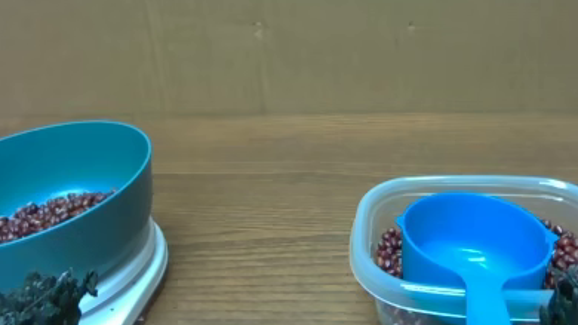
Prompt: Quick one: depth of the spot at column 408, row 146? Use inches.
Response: 21.2 in.

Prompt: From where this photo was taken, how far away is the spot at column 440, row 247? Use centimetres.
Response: 31.4 cm.

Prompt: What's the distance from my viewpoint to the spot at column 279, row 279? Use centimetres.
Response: 37.6 cm.

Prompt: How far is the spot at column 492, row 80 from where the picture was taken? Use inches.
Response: 22.8 in.

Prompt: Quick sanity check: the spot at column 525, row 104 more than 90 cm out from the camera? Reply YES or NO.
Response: NO.

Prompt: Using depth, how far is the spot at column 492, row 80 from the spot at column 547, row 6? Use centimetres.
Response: 10.5 cm.

